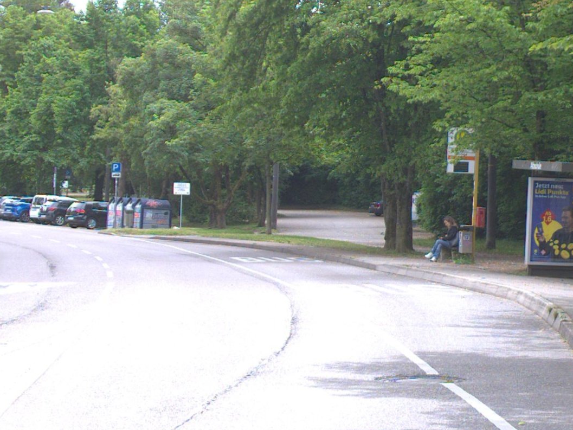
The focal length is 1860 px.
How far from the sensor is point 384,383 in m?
16.6

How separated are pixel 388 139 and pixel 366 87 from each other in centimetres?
265

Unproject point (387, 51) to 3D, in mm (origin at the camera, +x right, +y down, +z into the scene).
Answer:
(2889, -4648, 53022)

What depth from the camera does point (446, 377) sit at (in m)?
17.0

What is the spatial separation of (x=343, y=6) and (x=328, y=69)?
263 centimetres

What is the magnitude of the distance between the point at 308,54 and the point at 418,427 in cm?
4389

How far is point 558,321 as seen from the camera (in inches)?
979

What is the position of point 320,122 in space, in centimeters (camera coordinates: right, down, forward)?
(109, -301, 6074)

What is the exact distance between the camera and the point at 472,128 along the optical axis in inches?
1862

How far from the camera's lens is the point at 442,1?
43631 millimetres

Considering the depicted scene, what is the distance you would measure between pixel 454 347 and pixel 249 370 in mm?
3487

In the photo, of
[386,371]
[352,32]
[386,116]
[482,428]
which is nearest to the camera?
[482,428]

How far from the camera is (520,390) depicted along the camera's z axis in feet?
51.5

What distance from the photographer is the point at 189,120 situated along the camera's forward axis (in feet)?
238

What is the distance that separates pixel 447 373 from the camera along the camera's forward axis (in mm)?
17240

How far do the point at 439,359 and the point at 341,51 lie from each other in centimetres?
3644

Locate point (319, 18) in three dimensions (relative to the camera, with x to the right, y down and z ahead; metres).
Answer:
(0.95, -5.60, 53.35)

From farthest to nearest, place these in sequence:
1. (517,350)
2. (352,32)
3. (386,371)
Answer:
(352,32), (517,350), (386,371)

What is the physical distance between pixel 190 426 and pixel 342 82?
4161 centimetres

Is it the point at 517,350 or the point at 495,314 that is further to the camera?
the point at 495,314

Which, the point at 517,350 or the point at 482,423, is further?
the point at 517,350

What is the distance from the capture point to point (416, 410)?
45.9 feet

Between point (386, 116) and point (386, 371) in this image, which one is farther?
point (386, 116)
